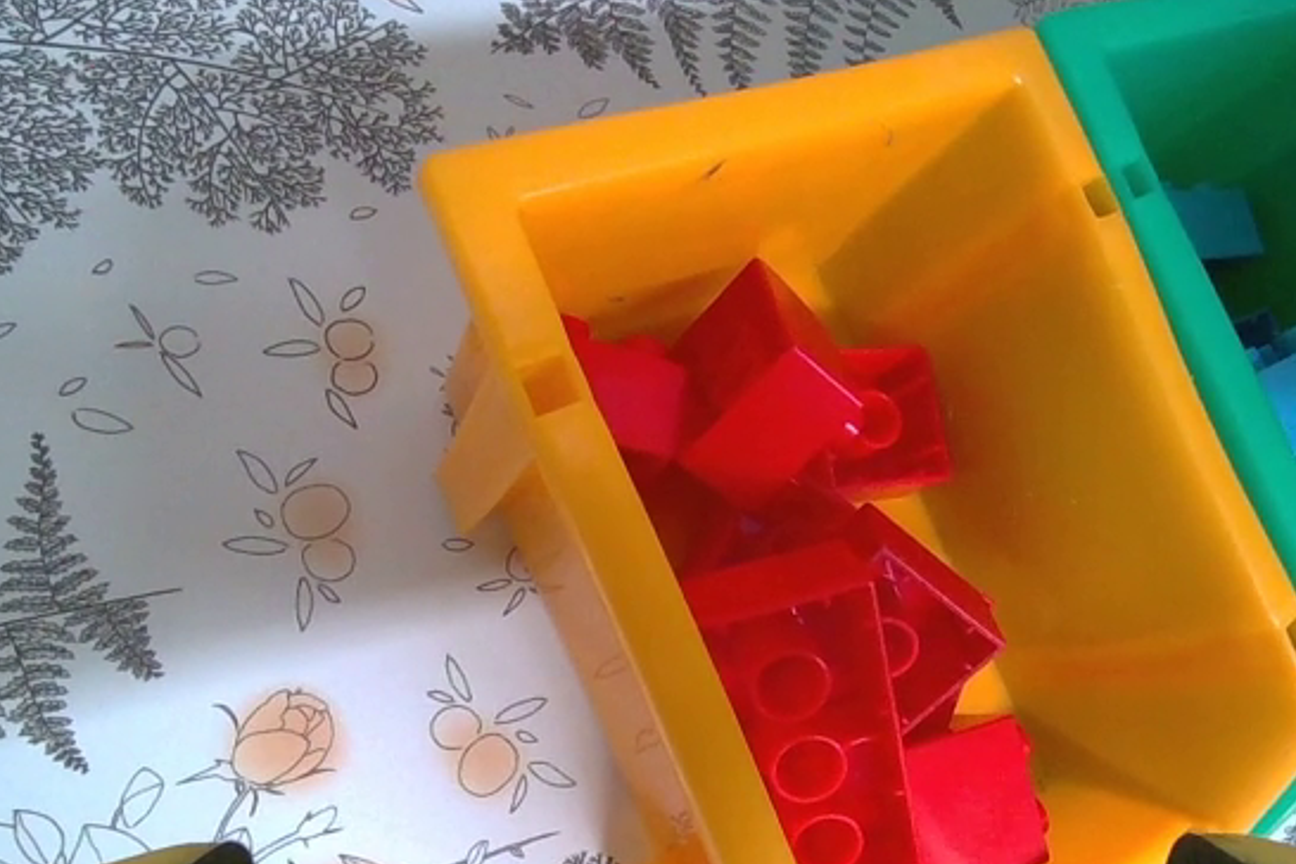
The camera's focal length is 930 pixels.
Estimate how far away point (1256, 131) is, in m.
0.230
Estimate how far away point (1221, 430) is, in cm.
16.8
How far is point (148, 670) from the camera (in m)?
0.169
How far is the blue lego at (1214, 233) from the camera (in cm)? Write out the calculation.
Actual size: about 2.0 cm
Edge pixels: (1214, 186), (1214, 259)
Apparent size = 259 - 186 = 73 px
Depth = focal length * actual size / apparent size = 930 * 2.0 / 73 = 25.5 cm
